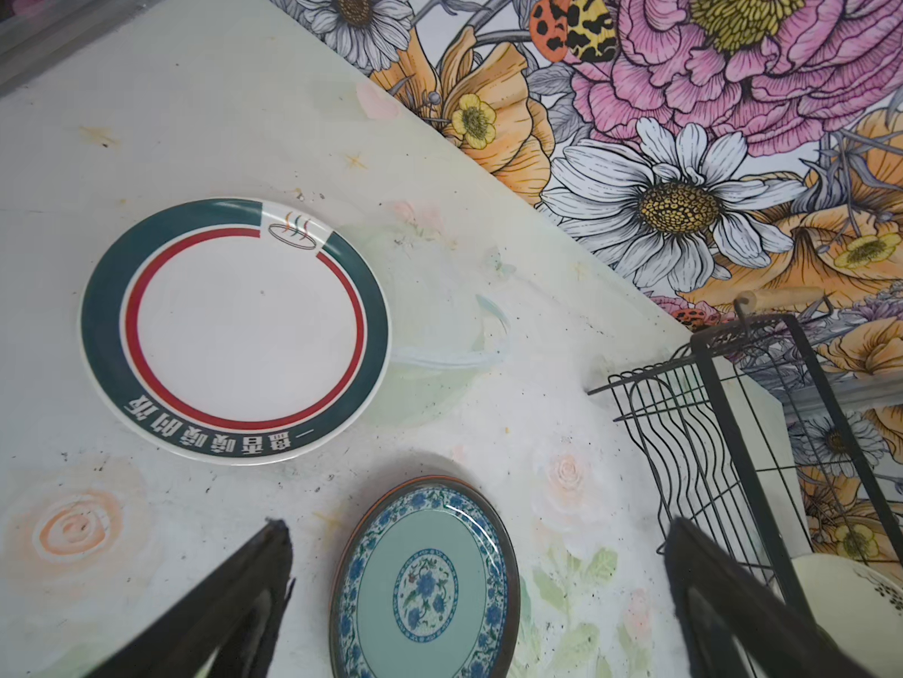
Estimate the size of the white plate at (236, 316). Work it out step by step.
Actual span ≈ 17.5 cm
Edge pixels: (234, 198), (234, 464)
Span in the image = 464 - 198 = 266 px
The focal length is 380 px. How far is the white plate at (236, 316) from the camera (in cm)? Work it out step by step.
Distance = focal length · actual span / span in the image = 380 · 17.5 / 266 = 25.0 cm
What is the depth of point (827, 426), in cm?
76.2
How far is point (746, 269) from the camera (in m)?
0.569
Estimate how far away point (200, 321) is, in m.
0.251
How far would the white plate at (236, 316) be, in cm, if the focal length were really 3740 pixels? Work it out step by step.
Distance = focal length · actual span / span in the image = 3740 · 17.5 / 266 = 246.1 cm
